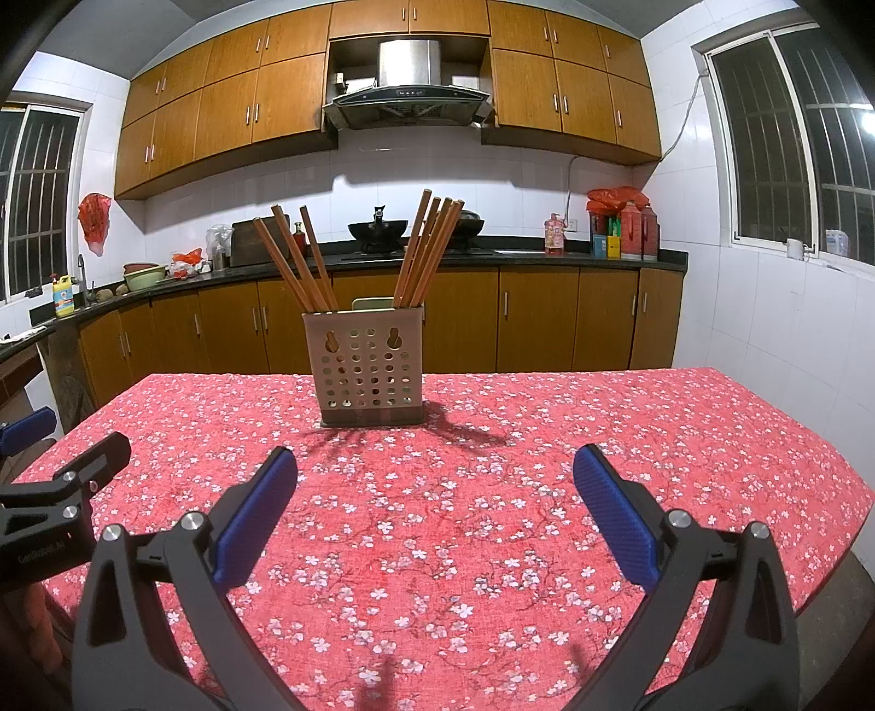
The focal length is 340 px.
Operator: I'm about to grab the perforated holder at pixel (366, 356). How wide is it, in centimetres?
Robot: Just about 13 cm.
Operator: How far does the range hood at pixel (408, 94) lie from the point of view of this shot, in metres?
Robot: Roughly 1.29 m from the viewpoint.
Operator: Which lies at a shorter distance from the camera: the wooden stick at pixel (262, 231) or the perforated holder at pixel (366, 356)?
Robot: The wooden stick is in front.
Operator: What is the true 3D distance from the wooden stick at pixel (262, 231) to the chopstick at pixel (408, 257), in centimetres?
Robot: My estimate is 15 cm.
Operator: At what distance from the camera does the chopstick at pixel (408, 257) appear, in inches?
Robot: Somewhere near 12 in.
